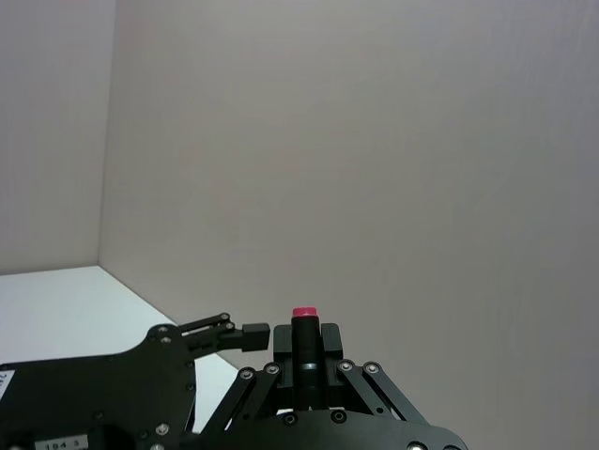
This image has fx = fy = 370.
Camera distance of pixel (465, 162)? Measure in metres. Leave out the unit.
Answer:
0.313
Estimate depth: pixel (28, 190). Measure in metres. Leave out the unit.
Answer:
0.657
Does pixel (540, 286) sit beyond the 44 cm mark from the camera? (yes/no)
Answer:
No
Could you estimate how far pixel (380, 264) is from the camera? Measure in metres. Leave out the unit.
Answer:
0.367
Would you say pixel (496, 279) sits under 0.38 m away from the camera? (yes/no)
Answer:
Yes
